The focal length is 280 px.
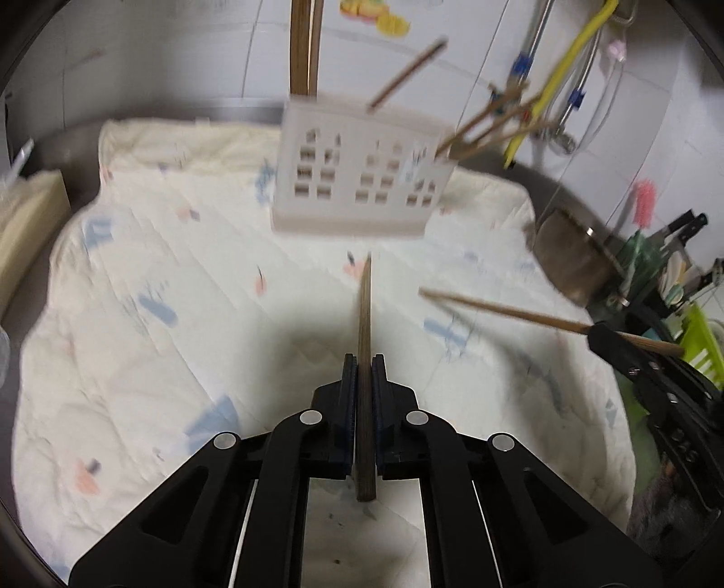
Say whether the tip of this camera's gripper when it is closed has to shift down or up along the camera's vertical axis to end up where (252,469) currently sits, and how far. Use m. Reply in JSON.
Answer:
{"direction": "down", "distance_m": 0.018}

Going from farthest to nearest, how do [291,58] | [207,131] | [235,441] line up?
[207,131], [291,58], [235,441]

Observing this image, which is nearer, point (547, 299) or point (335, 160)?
point (335, 160)

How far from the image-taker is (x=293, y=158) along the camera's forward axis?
226 mm

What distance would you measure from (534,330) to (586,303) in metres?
0.174

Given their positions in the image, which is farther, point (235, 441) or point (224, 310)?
point (224, 310)

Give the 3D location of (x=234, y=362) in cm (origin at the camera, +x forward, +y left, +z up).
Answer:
(17.8, 9.2, -4.9)

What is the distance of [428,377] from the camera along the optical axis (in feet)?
0.694

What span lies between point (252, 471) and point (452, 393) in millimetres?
177

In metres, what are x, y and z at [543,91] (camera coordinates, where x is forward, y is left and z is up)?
(0.315, -0.314, 0.354)

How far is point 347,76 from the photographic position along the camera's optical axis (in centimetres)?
29.3

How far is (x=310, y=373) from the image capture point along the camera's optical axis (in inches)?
7.46

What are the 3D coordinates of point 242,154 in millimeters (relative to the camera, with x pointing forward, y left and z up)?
(298, 155, 176)

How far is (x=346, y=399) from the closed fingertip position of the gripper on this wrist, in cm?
4.1

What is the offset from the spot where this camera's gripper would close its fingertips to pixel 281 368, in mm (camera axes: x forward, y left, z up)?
(56, 59, -19)

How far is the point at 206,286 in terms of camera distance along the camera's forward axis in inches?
8.36

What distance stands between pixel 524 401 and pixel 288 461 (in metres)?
0.236

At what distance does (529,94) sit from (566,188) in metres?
0.245

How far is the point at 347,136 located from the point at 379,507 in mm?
284

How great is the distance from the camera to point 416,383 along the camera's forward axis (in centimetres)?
20.5

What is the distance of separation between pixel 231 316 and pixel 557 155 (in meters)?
0.658

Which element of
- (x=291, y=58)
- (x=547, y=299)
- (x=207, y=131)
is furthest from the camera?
(x=547, y=299)

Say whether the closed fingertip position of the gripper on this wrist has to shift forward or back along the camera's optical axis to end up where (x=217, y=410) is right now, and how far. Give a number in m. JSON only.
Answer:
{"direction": "forward", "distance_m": 0.021}

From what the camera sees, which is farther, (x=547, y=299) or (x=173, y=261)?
(x=547, y=299)

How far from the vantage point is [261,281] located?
0.234 m

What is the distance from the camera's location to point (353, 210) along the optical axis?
284 millimetres

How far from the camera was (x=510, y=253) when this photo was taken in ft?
1.304
